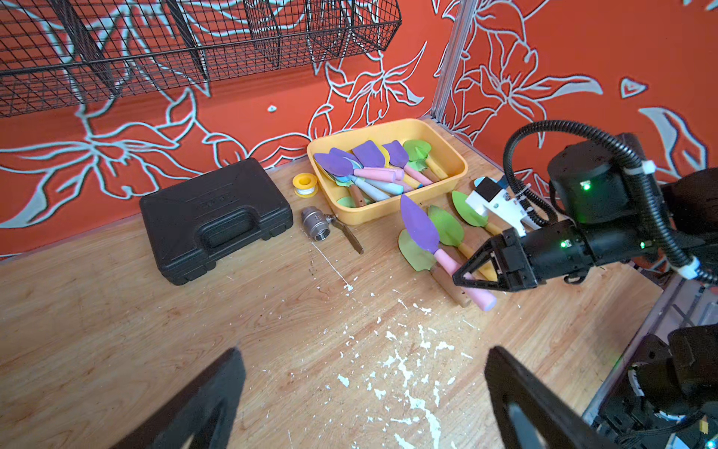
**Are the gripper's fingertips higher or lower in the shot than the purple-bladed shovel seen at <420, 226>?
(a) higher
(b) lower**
(b)

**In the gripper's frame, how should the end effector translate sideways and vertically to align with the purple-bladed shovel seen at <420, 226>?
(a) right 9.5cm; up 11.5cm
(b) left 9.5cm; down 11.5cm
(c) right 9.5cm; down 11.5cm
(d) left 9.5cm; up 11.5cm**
(c)

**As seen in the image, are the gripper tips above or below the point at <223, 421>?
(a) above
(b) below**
(a)

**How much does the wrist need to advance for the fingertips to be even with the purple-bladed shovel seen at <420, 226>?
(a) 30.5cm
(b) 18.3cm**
(a)

